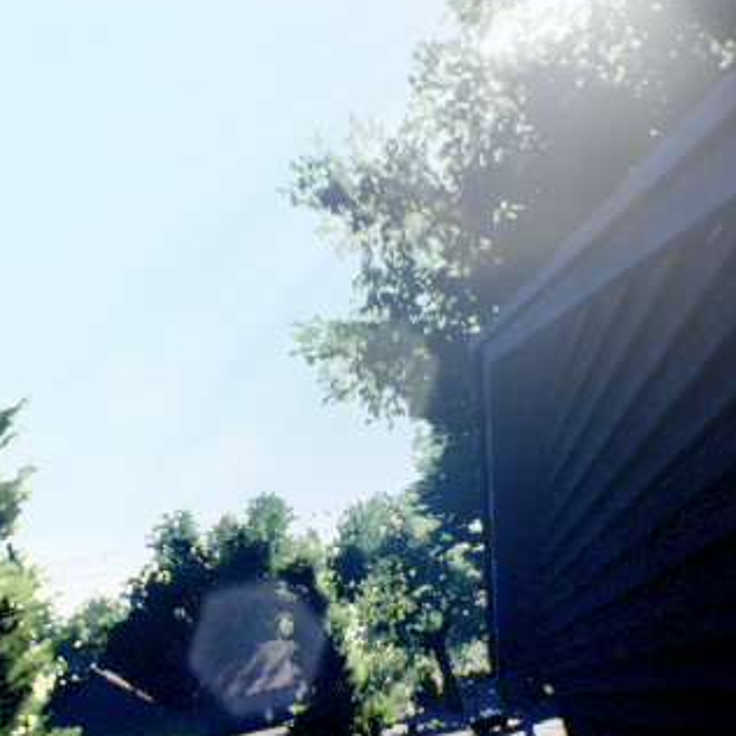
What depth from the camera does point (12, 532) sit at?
14223mm

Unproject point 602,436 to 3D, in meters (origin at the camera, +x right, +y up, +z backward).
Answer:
(1.56, -0.48, -5.03)

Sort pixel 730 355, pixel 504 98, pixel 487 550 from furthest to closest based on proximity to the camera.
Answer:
pixel 504 98 → pixel 487 550 → pixel 730 355

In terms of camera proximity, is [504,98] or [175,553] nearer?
[504,98]

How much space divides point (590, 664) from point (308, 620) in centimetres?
4558

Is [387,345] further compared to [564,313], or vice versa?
[387,345]

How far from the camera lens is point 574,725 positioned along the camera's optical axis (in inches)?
322

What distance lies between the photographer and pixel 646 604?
482cm

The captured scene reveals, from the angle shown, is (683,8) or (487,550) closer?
(487,550)

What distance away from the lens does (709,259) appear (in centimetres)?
321

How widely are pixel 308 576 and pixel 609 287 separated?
163ft

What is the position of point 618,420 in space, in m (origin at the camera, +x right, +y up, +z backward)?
(1.53, -0.35, -4.66)

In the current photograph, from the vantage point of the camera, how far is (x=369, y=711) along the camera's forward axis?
47362 millimetres

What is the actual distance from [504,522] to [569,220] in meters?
14.7

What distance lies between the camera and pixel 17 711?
12.3 meters

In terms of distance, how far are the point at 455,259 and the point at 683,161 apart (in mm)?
23069

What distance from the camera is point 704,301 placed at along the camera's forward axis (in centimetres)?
331

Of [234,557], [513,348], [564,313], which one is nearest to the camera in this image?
[564,313]

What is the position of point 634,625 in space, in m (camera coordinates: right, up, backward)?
(1.90, -1.84, -5.15)

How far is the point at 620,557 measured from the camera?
5.16m

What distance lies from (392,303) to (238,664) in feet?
150

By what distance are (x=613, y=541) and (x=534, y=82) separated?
800 inches

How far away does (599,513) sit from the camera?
5.45 meters
